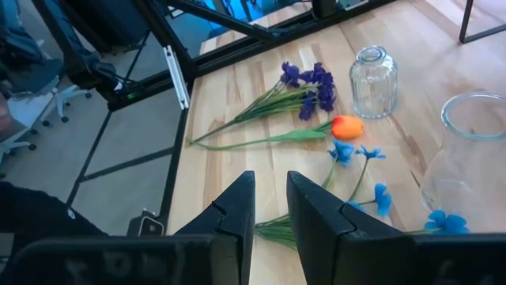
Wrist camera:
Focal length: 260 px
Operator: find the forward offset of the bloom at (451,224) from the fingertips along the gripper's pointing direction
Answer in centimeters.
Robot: 12cm
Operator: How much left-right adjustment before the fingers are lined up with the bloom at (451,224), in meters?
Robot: 0.19m right
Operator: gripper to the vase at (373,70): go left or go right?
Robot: right
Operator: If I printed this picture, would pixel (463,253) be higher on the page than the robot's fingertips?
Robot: no
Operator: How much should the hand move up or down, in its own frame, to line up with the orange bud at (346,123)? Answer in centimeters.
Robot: 5cm down
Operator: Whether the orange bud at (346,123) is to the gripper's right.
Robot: yes
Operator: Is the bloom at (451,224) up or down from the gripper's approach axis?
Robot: down
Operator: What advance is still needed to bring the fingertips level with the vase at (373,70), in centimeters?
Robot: 25cm
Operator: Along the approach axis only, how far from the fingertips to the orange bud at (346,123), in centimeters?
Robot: 25cm
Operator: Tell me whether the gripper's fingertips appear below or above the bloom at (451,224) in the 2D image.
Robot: above
